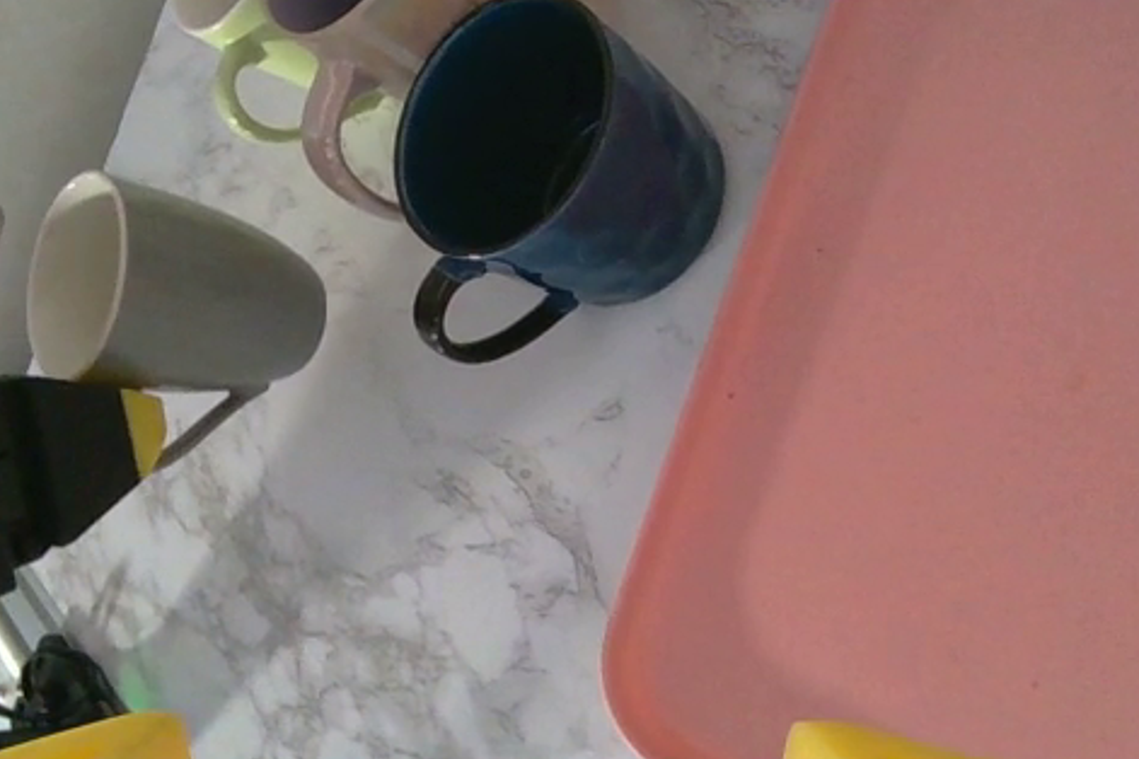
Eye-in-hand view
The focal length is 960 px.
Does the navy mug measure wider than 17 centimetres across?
no
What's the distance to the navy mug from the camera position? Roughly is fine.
28 centimetres
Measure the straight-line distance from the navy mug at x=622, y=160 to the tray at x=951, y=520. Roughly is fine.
14 centimetres
